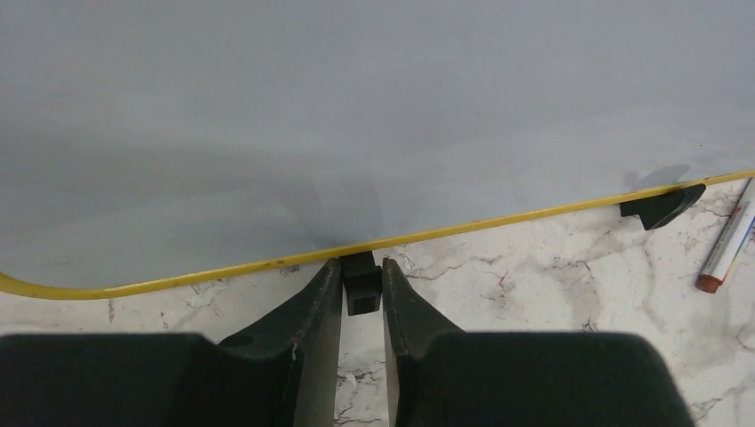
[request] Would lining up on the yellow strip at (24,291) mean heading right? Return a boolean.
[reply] False
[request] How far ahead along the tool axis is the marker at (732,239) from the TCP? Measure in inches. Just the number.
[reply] 2.0
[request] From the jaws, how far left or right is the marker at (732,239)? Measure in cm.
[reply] right: 21.4
